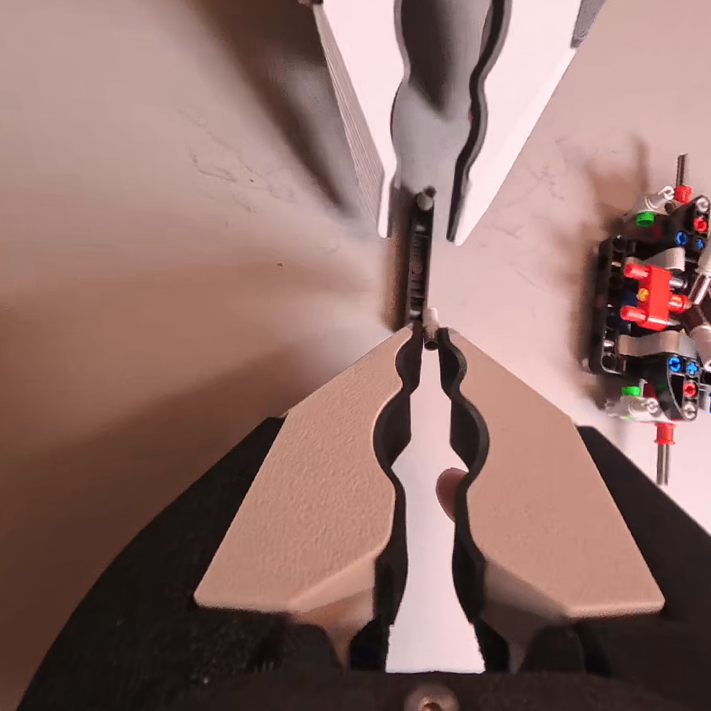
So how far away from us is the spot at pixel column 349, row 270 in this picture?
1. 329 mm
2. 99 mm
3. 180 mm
3
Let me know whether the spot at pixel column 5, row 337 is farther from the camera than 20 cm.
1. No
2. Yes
1
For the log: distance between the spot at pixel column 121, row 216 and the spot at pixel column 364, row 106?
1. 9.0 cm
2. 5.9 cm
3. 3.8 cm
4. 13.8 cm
1
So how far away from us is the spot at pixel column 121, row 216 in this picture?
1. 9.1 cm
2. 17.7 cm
2
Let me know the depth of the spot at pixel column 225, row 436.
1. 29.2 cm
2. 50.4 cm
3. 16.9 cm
3
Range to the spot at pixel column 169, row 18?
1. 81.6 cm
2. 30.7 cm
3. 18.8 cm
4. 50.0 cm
3
